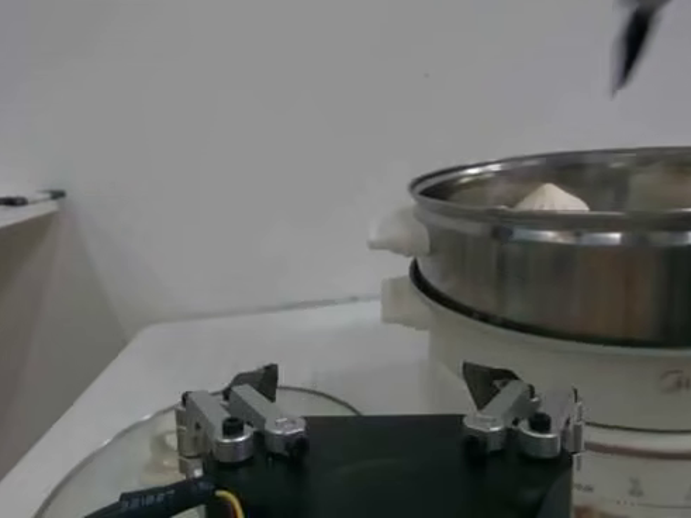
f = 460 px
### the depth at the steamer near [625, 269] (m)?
Around 0.235 m.

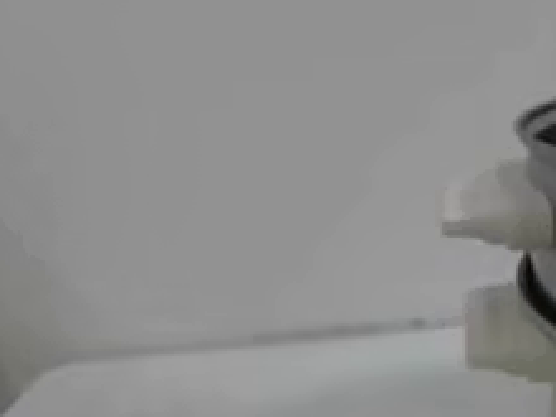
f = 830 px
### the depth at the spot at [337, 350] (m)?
Around 0.700 m.

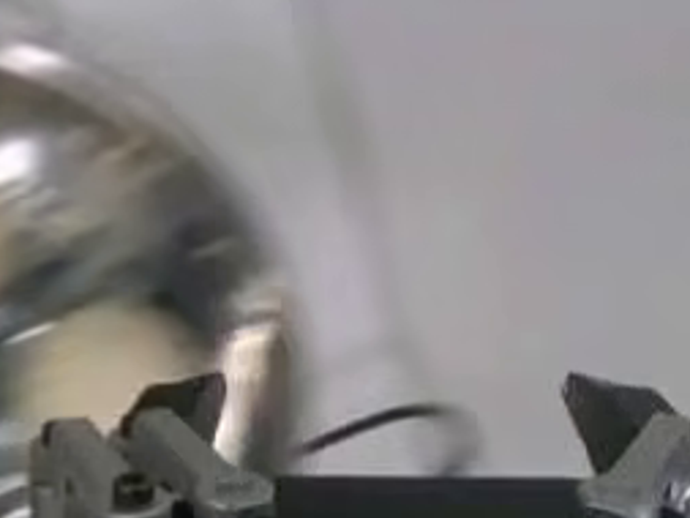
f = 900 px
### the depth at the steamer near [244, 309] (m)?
Around 0.371 m.

